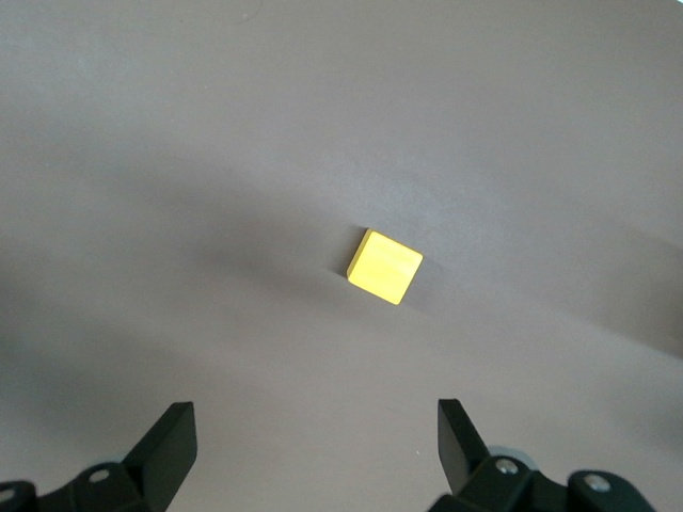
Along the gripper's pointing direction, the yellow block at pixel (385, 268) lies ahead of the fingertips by 18.9 centimetres.
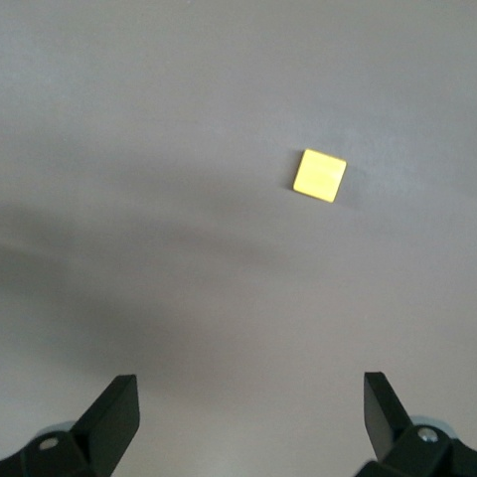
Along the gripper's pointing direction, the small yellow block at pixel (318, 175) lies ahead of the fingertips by 29.2 centimetres.
